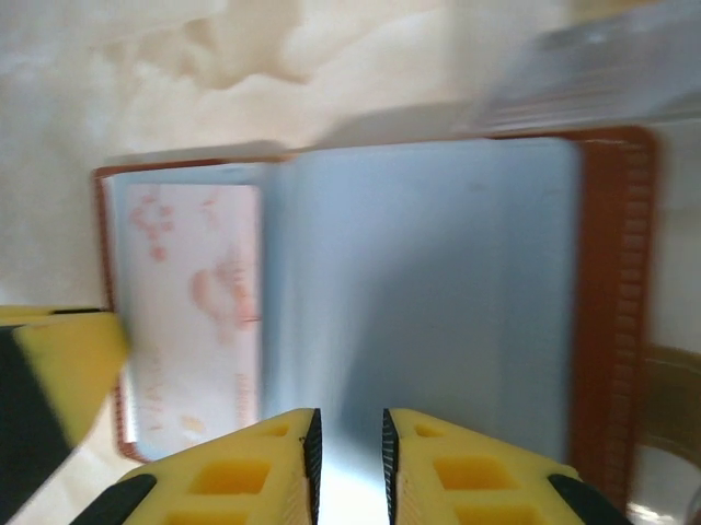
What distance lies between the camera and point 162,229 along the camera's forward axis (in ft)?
0.416

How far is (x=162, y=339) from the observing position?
5.22 inches

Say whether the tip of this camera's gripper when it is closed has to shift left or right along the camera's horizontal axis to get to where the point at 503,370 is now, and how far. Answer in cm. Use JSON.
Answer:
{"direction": "right", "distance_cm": 3.1}

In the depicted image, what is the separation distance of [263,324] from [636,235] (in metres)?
0.087

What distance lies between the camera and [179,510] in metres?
0.057

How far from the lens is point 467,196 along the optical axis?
87 millimetres

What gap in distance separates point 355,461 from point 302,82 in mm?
96

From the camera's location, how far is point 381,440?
10.0 cm

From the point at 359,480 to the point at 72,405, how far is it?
3.02 inches

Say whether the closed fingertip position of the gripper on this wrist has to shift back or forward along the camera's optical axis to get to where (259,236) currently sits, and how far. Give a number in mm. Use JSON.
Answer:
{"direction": "forward", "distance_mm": 18}

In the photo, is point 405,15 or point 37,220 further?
point 37,220

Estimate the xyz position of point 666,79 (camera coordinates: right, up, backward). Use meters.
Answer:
(0.059, 0.035, -0.079)

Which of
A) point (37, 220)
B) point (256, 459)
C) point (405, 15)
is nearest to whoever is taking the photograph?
point (256, 459)

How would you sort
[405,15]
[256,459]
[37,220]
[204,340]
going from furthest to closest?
[37,220], [204,340], [405,15], [256,459]

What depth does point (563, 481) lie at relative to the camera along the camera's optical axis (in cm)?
6.2

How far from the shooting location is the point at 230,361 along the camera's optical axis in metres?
0.119

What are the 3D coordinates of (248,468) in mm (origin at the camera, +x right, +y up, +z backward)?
(-17, -33, -71)

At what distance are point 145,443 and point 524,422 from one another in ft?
0.405

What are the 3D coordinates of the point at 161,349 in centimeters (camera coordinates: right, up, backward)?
(-5.9, -2.6, -13.3)

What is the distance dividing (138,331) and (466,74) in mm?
121

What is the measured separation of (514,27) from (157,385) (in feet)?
0.455

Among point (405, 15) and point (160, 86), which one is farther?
point (160, 86)

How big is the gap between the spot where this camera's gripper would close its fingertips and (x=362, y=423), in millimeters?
9

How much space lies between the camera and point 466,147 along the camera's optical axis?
0.285 feet

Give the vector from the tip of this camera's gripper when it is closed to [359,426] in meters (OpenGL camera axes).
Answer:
(0.002, -0.003, -0.009)

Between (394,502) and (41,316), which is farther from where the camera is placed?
(41,316)

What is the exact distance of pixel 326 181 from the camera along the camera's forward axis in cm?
10.1
